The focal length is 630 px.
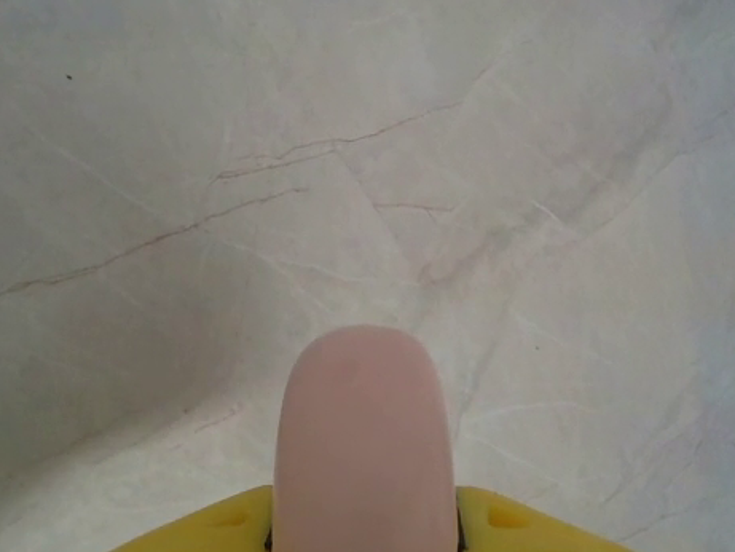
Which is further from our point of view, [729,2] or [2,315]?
[729,2]

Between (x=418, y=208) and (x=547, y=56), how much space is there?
0.241 feet

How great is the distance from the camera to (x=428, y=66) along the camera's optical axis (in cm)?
15.6

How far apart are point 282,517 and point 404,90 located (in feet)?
0.368

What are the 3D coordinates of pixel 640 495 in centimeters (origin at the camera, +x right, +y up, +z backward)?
(10.6, -8.5, -24.0)

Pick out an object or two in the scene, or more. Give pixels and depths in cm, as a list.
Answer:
- pink case (362,431): 6.8 cm

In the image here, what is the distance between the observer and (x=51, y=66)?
3.92 inches

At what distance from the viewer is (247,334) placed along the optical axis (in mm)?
125

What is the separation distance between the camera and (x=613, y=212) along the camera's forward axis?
219 mm

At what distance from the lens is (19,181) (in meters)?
0.097

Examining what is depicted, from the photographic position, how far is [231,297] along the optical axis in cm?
12.2

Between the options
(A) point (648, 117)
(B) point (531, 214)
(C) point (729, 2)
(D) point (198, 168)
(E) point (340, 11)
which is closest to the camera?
(D) point (198, 168)

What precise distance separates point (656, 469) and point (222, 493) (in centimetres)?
19.5

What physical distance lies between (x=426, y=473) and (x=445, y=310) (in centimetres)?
9.8

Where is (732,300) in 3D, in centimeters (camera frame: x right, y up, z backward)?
(17.4, -1.2, -29.8)

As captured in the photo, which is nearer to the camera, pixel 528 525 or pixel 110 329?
pixel 528 525

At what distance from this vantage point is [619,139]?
0.721ft

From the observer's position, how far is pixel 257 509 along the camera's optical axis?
0.263 ft
